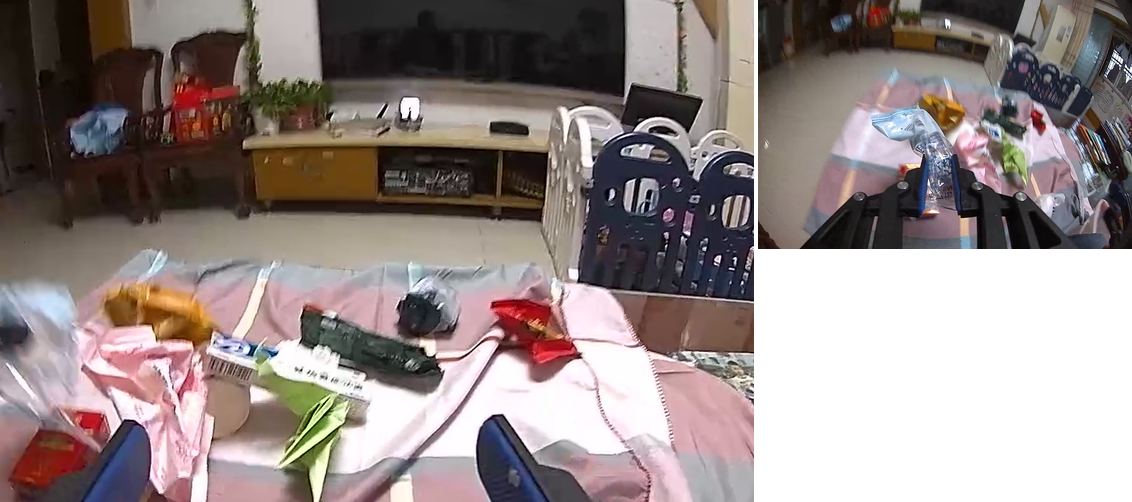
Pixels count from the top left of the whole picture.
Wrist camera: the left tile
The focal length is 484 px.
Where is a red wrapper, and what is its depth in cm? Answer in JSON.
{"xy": [532, 329], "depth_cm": 42.2}
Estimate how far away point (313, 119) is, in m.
2.357
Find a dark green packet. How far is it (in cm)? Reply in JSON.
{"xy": [371, 349], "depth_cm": 43.4}
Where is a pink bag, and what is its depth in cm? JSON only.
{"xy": [160, 392], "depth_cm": 32.8}
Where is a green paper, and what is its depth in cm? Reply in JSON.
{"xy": [317, 430], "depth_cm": 33.7}
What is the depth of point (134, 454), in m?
0.110
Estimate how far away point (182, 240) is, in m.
2.239
